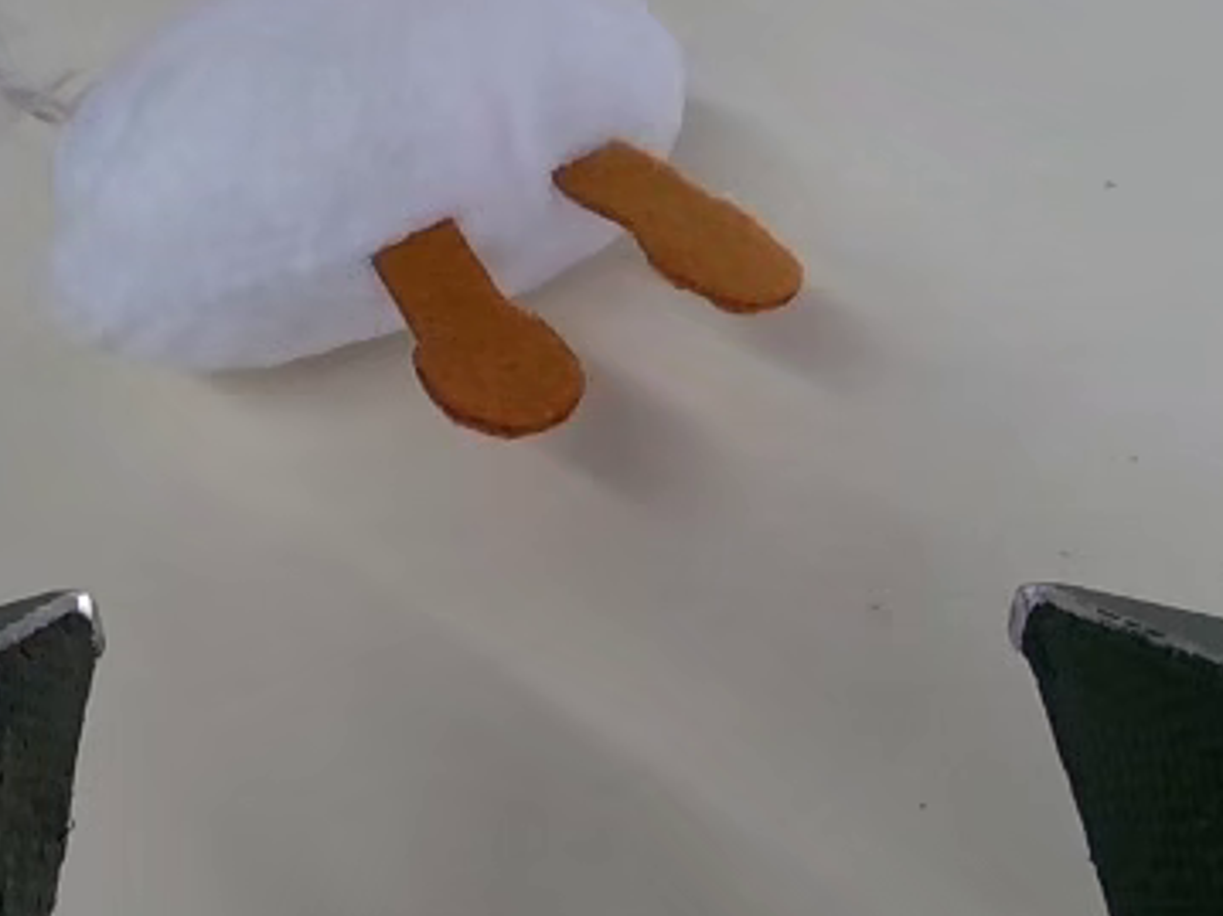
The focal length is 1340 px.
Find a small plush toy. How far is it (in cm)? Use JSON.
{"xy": [410, 117], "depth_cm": 17.5}
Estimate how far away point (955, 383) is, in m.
0.18
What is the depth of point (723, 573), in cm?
16.6
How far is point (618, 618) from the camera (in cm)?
16.4
